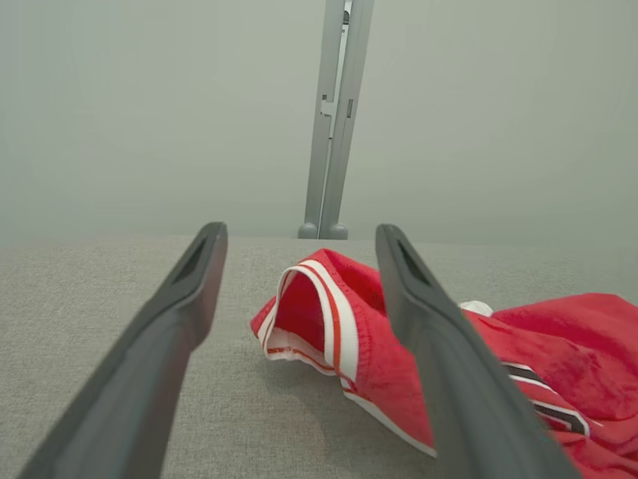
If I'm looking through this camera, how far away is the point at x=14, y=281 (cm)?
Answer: Looks like 34.2 cm.
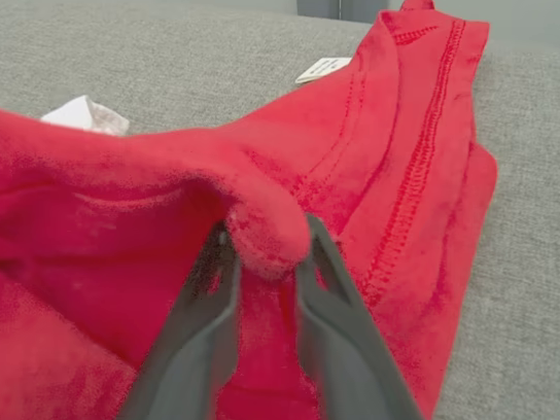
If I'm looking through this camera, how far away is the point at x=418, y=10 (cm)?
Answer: Looks like 24.6 cm.
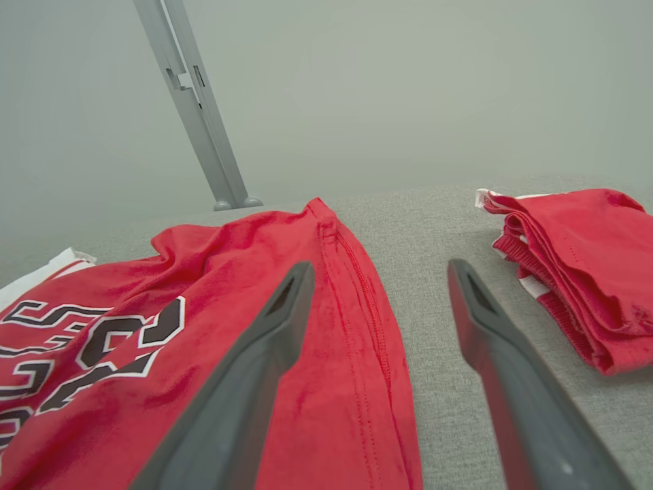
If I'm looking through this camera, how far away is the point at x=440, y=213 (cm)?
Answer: Looks like 34.9 cm.
